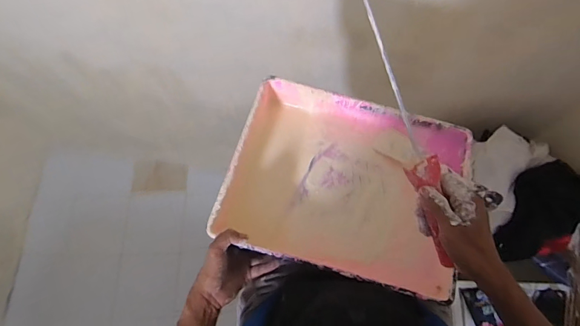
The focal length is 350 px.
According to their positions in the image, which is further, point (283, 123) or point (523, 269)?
point (523, 269)

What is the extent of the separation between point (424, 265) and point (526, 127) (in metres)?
0.931

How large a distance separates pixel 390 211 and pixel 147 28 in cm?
104.1

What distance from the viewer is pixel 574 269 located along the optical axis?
1.117 m

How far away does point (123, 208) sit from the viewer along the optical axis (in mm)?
2481

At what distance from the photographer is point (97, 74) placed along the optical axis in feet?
4.948

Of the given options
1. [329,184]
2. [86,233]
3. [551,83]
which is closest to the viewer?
[329,184]

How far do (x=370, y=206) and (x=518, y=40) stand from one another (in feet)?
2.332

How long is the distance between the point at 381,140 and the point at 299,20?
22.27 inches

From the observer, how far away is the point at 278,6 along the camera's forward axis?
0.975 meters

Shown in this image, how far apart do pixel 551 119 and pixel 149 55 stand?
139.1 centimetres

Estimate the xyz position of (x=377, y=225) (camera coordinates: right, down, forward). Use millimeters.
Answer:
(137, 98, 542)

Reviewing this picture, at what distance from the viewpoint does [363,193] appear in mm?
564

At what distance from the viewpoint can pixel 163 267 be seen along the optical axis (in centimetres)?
263.0

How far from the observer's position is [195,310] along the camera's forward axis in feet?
1.496

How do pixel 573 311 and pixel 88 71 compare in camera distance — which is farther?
pixel 88 71

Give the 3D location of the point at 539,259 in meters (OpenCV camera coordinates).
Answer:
(0.808, 0.313, 1.125)

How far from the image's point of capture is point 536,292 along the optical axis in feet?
3.699

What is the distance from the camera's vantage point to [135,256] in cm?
251.5

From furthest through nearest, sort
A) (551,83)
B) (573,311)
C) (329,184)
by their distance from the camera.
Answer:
(573,311)
(551,83)
(329,184)

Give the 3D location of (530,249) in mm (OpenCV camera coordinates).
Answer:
(785, 283, 1131)

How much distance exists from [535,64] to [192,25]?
1.009 metres

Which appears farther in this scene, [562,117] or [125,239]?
[125,239]
